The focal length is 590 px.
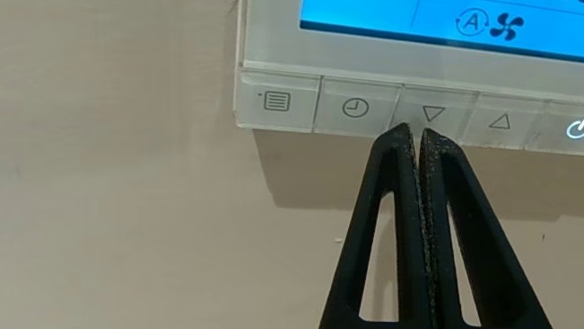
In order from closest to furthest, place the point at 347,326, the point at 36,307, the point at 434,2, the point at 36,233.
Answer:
1. the point at 347,326
2. the point at 434,2
3. the point at 36,233
4. the point at 36,307

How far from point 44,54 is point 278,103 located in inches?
2.13

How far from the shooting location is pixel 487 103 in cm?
12.1

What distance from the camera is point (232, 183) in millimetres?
163

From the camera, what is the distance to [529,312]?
79mm

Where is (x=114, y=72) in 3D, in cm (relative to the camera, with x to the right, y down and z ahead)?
(-3.9, -2.1, 13.8)

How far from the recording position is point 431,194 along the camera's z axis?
0.340ft

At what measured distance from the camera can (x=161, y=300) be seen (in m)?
0.203

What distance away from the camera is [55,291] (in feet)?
0.655

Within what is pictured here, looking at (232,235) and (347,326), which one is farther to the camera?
(232,235)

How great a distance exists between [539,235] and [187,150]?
112 mm

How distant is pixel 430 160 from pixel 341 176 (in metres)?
0.050

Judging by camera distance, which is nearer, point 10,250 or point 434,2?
point 434,2

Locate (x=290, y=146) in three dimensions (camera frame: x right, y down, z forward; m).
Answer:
(0.000, -0.005, 0.153)

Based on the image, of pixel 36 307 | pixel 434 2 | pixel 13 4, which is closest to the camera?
pixel 434 2

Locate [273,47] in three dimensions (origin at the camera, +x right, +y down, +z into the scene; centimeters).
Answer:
(-0.3, -2.2, 11.2)

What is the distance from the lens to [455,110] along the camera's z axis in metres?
0.122

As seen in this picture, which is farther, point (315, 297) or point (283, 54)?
point (315, 297)

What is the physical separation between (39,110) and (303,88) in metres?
0.068

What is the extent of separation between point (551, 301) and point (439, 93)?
0.126m

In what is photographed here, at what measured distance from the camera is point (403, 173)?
109 mm

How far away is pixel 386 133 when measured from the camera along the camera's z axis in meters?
0.123
